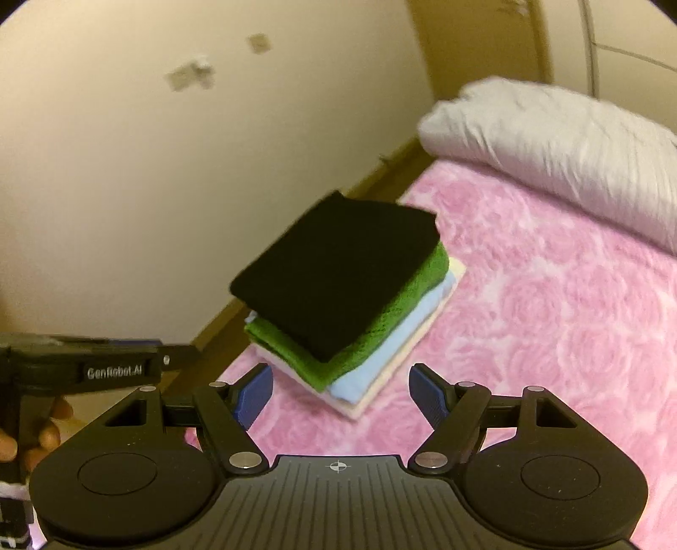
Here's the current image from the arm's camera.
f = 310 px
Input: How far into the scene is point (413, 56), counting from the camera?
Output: It's about 1.676 m away.
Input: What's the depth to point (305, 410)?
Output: That's 0.467 m.
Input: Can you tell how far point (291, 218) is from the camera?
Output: The depth is 1.555 m.
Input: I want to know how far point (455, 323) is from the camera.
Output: 0.499 m or so.
